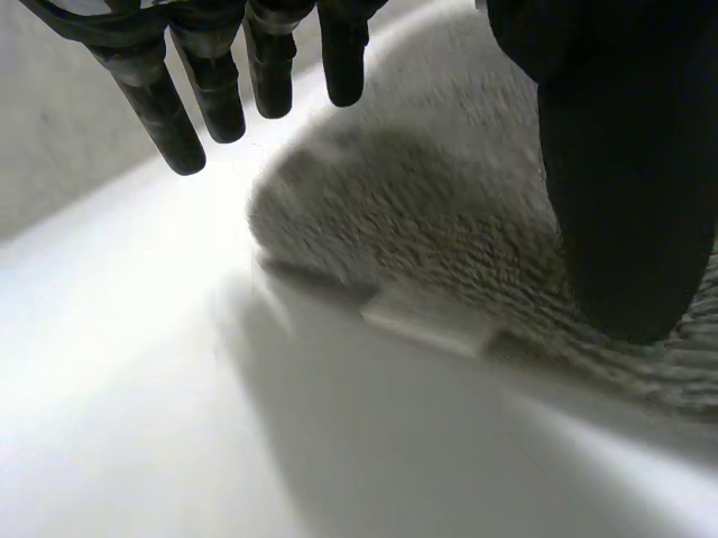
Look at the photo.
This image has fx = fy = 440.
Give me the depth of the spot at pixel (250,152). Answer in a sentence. The distance from the camera to the spot at pixel (250,152) is 0.435 m.
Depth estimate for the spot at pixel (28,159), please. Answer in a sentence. The spot at pixel (28,159) appears at a camera distance of 0.544 m.
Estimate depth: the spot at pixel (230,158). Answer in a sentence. Measured from the camera, the spot at pixel (230,158) is 0.445 m away.
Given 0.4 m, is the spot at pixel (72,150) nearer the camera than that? No.
